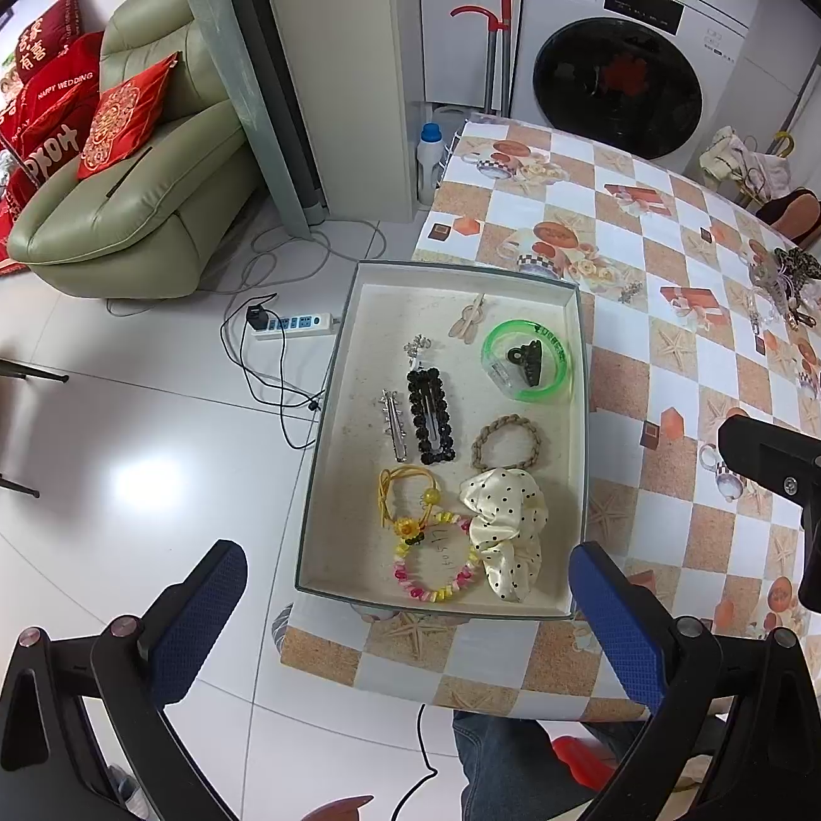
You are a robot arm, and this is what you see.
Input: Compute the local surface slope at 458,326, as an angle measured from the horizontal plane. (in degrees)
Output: 3°
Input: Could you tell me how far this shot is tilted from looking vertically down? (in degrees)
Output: 19°
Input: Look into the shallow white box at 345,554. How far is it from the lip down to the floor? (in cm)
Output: 2.4 centimeters
